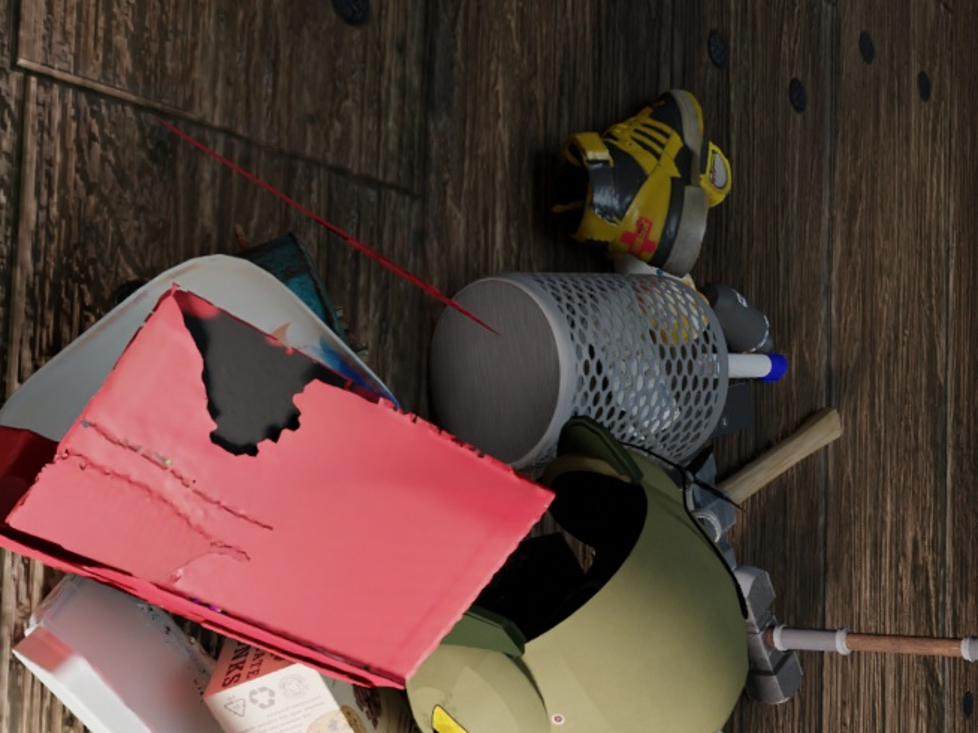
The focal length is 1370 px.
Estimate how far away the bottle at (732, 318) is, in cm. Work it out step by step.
Opposite edges: (722, 283), (754, 352)
Actual span across the line of sight ≈ 7.4 cm
Apparent span = √((754 − 722)² + (352 − 283)²) = 76 px
Distance from the camera = focal length × actual span / apparent span = 1370 × 7.4 / 76 = 133.4 cm
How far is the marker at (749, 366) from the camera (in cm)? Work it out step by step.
Opposite edges: (718, 362), (789, 363)
Actual span across the line of sight ≈ 7.0 cm
Apparent span = √((789 − 718)² + (363 − 362)²) = 71 px
Distance from the camera = focal length × actual span / apparent span = 1370 × 7.0 / 71 = 135.1 cm
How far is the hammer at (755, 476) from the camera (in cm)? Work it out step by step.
Opposite edges: (697, 523), (840, 414)
Actual span across the line of sight ≈ 17.9 cm
Apparent span = √((840 − 697)² + (523 − 414)²) = 180 px
Distance from the camera = focal length × actual span / apparent span = 1370 × 17.9 / 180 = 136.2 cm
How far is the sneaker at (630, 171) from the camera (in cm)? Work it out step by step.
Opposite edges: (675, 89), (675, 276)
Actual span across the line of sight ≈ 16.0 cm
Apparent span = 276 − 89 = 187 px
Distance from the camera = focal length × actual span / apparent span = 1370 × 16.0 / 187 = 117.2 cm
